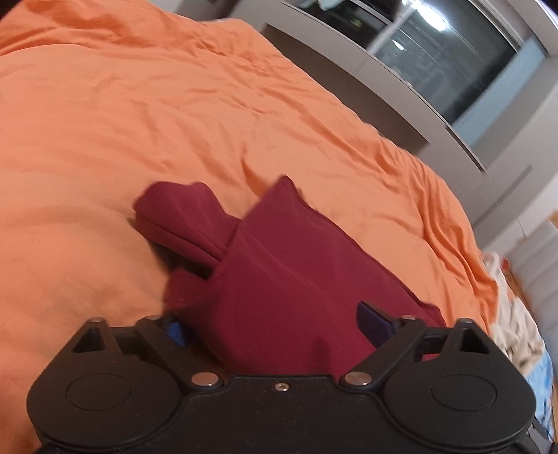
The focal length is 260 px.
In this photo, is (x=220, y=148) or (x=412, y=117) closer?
(x=220, y=148)

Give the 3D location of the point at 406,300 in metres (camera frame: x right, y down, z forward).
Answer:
(0.189, 0.089, 0.362)

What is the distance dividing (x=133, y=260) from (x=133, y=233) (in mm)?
22

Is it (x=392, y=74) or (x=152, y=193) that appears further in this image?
(x=392, y=74)

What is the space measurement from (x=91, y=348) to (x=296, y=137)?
619 millimetres

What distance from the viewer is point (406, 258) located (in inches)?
20.71

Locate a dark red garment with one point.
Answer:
(279, 279)

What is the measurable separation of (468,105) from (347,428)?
2.751m

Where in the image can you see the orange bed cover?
(140,122)

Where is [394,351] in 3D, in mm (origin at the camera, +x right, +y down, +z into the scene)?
(36, 35, 74)

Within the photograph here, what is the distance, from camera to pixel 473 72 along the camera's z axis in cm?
163.0

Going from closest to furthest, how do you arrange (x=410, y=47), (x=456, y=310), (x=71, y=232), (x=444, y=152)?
(x=71, y=232) < (x=456, y=310) < (x=444, y=152) < (x=410, y=47)

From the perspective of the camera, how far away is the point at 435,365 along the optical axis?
6.0cm

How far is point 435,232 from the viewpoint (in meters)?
0.767

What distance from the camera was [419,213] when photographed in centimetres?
77.3

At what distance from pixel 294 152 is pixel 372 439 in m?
0.541

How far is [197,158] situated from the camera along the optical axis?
32.8cm

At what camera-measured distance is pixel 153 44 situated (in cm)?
47.8

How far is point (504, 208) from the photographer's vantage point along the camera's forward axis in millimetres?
1482
